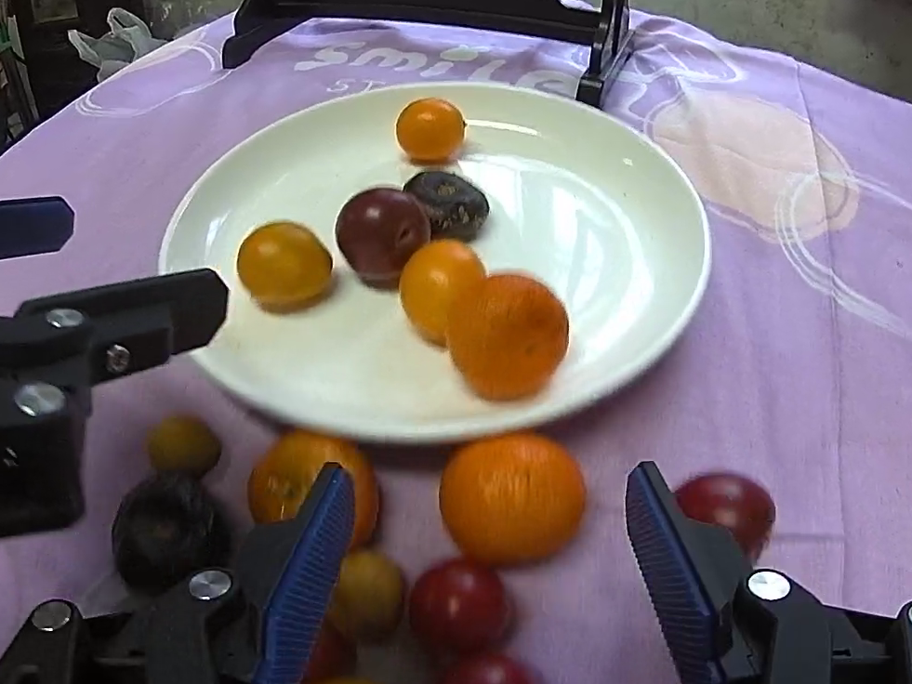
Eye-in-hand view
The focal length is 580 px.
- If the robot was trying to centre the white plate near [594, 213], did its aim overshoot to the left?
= yes
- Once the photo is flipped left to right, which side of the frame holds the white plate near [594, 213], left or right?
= left
